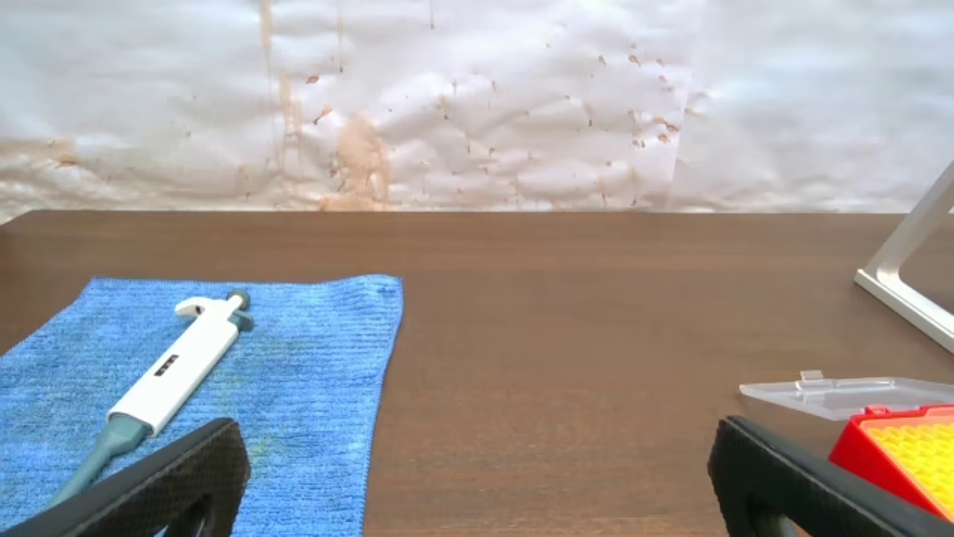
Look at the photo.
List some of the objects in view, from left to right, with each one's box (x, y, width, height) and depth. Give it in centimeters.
blue cloth towel: [0, 276, 402, 261]; 34.5 cm
white pipette: [48, 291, 205, 216]; 30.4 cm
clear plastic lid: [739, 370, 215, 51]; 34.1 cm
red pipette tip box: [829, 404, 125, 117]; 23.4 cm
white metal stand: [854, 163, 100, 189]; 46.0 cm

